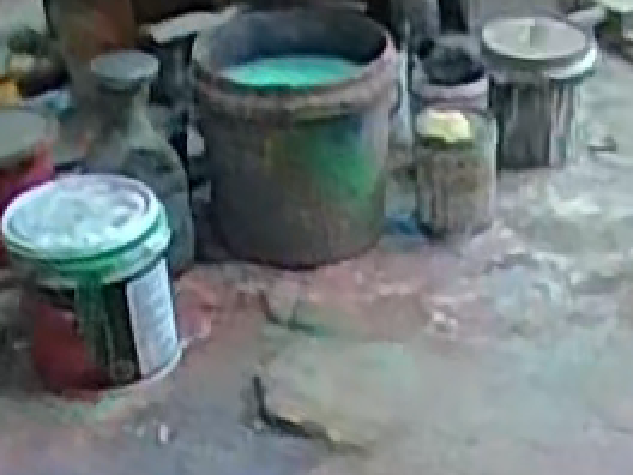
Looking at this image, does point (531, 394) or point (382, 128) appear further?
point (382, 128)

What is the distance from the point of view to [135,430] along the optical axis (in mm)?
1667

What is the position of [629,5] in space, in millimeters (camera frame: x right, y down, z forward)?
(585, -431, 2740)

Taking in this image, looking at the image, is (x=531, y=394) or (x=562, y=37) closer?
(x=531, y=394)

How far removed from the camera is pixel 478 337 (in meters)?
1.823

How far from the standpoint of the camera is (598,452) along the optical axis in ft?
5.141

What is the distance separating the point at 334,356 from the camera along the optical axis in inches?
69.84

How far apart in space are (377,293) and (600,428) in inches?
15.78

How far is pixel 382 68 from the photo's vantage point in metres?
1.981

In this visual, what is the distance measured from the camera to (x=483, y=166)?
2053 millimetres

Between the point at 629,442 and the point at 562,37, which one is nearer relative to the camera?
the point at 629,442

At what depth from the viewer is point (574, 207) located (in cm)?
213.0

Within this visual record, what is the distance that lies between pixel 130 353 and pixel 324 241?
1.213ft

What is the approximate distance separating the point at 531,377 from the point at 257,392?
32.4cm

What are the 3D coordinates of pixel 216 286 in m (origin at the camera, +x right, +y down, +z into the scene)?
(-0.131, 0.065, 1.920)

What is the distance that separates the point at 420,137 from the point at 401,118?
0.039 meters

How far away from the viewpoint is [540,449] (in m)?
1.580

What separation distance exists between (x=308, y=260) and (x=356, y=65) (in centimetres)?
26.8

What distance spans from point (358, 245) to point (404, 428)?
1.349 feet

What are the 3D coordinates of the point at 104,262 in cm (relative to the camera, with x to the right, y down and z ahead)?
(-23.8, 2.9, 164.7)

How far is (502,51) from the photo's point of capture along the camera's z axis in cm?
218.4
